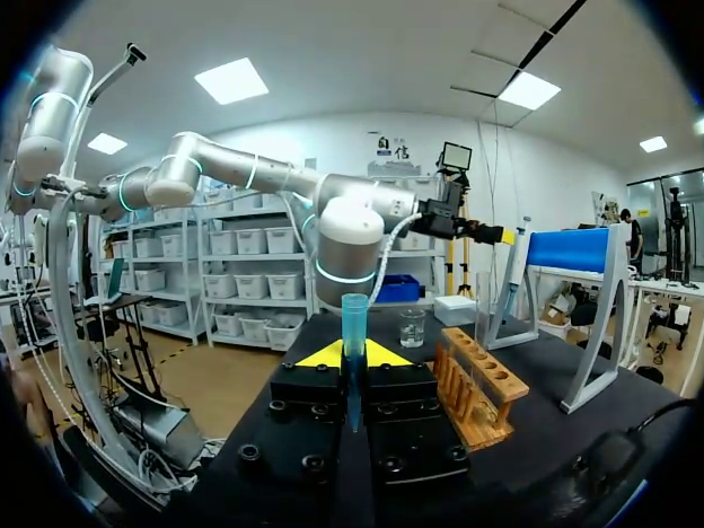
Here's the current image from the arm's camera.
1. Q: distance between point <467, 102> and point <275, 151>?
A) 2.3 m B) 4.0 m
A) 2.3 m
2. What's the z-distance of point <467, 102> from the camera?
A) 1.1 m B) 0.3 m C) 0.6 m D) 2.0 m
D) 2.0 m
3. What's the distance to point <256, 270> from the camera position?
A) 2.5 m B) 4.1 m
A) 2.5 m
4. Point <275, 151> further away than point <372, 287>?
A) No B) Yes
B) Yes
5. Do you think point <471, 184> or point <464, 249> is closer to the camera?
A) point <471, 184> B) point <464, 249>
B) point <464, 249>
